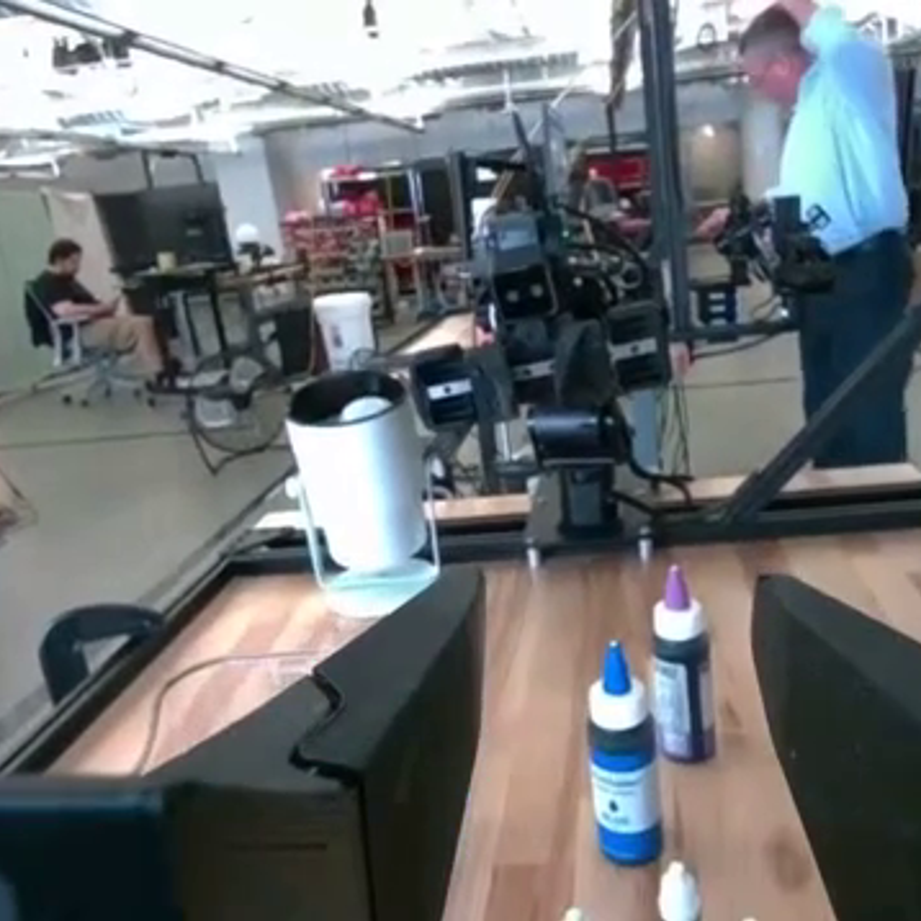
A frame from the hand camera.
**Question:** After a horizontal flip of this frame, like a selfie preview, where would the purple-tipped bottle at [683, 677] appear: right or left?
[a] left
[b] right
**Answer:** a

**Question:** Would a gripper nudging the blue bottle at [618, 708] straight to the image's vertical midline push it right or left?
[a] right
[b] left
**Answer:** b

